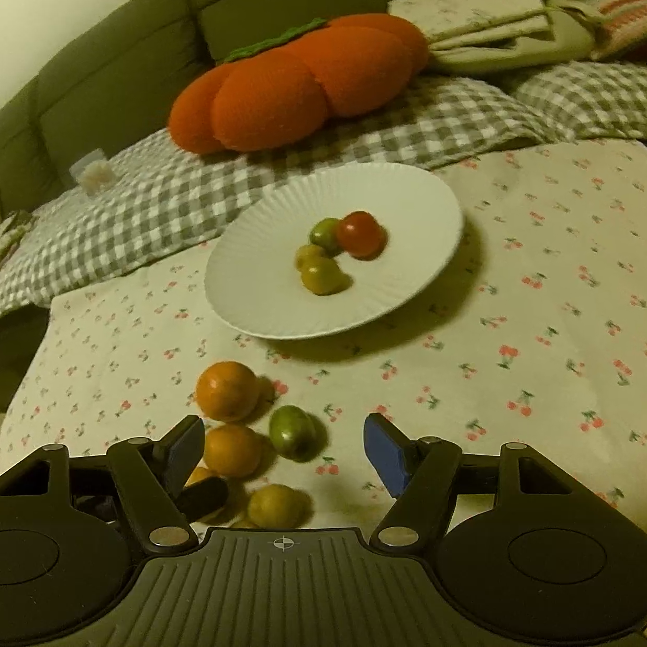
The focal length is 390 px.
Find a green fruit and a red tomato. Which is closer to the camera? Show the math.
Green fruit: at (294, 437), depth ~ 21.2 cm
Red tomato: at (361, 236), depth ~ 29.4 cm
Depths: 21.2 < 29.4
Closer to the camera: green fruit
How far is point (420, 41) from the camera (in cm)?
35.7
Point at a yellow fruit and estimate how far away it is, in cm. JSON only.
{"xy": [233, 449], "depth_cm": 21.4}
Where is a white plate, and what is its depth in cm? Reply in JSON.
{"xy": [256, 291], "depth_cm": 30.8}
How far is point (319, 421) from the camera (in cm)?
23.3
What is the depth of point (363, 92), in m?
0.341
